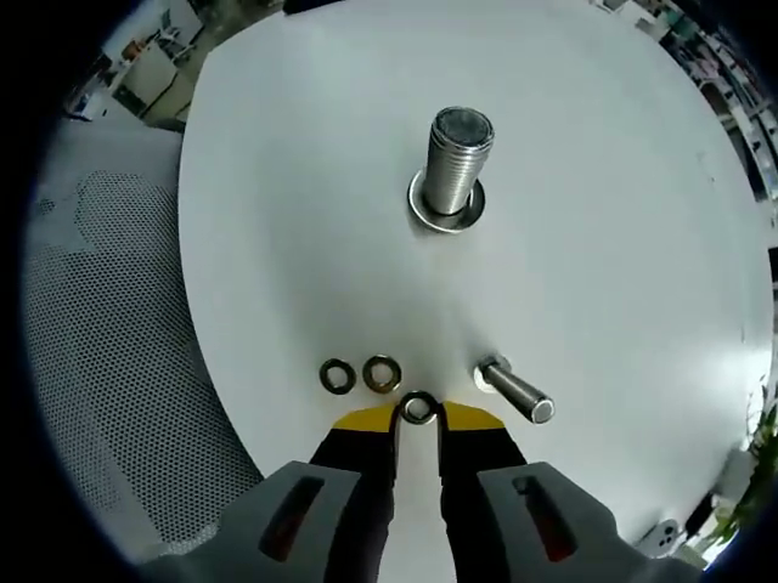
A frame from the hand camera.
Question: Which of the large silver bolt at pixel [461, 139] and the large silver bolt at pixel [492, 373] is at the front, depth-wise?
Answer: the large silver bolt at pixel [461, 139]

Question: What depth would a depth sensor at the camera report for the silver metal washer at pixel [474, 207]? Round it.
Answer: approximately 0.11 metres

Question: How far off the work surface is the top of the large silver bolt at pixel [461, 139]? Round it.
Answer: approximately 0.07 metres

